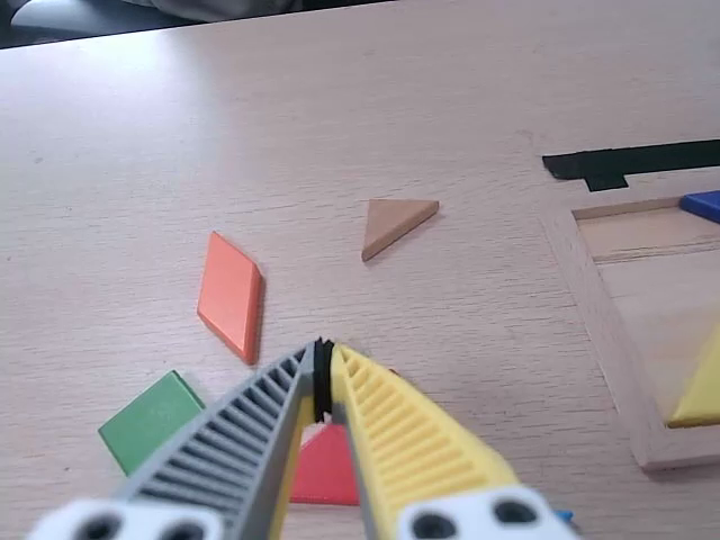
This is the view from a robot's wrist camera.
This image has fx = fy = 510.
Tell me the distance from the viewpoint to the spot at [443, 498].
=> It's 0.077 m away.
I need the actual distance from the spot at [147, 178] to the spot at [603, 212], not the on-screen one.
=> Roughly 0.240 m.
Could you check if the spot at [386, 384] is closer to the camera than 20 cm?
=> yes
